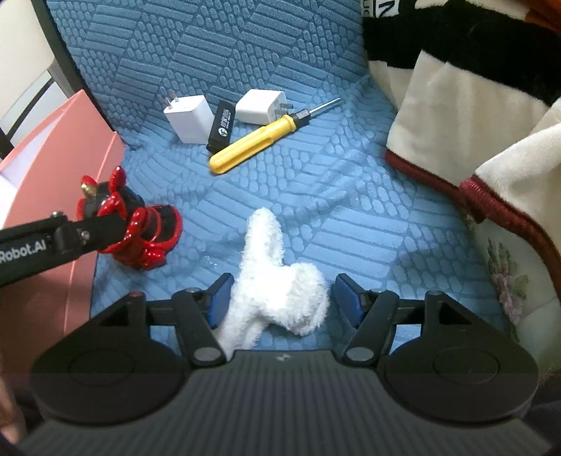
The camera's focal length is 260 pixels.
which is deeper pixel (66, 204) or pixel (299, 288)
Pixel (66, 204).

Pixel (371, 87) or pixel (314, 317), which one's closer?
Pixel (314, 317).

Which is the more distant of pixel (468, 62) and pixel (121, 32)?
Pixel (121, 32).

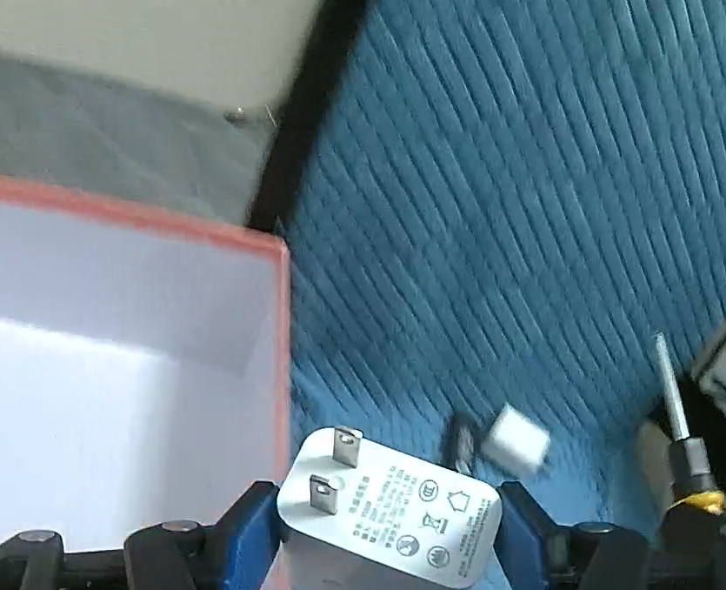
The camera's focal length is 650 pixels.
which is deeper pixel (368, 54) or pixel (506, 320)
Pixel (506, 320).

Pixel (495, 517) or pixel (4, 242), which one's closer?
Pixel (495, 517).

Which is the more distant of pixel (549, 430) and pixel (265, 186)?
Pixel (549, 430).

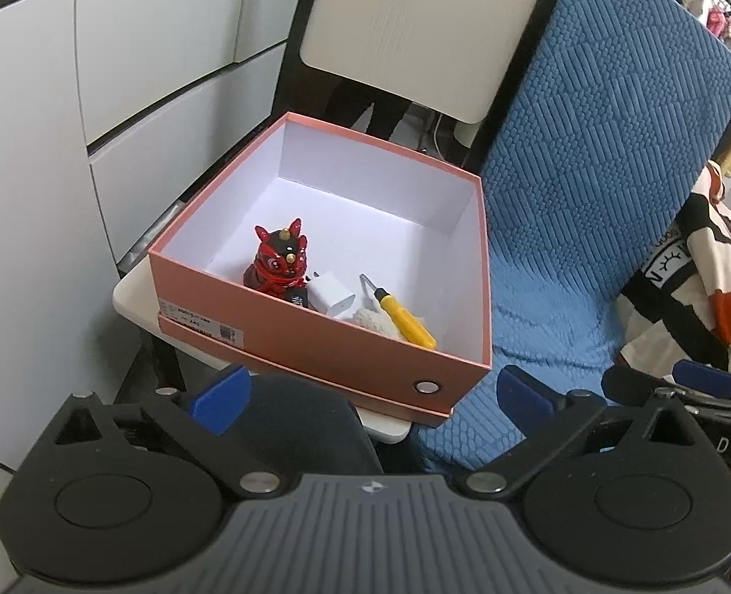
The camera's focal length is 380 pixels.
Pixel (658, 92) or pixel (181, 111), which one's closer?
Pixel (658, 92).

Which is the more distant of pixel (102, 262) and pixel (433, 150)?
Pixel (433, 150).

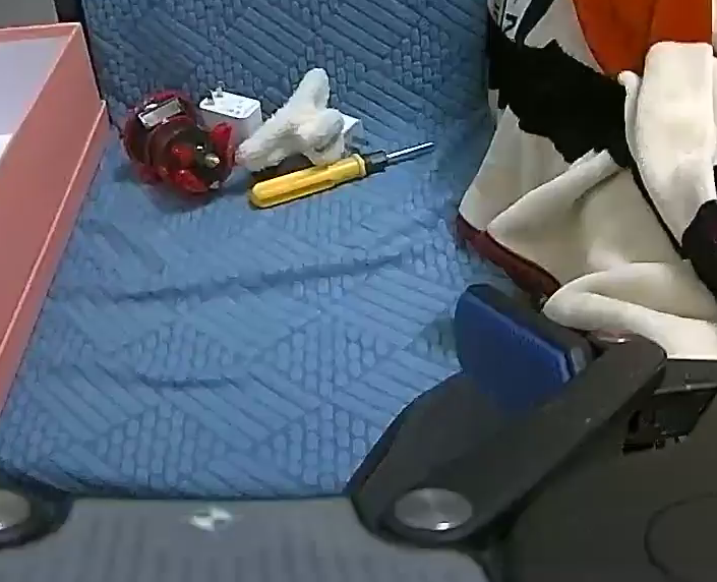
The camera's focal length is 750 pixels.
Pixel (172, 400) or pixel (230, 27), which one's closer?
Pixel (172, 400).

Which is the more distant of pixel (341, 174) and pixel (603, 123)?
Pixel (341, 174).

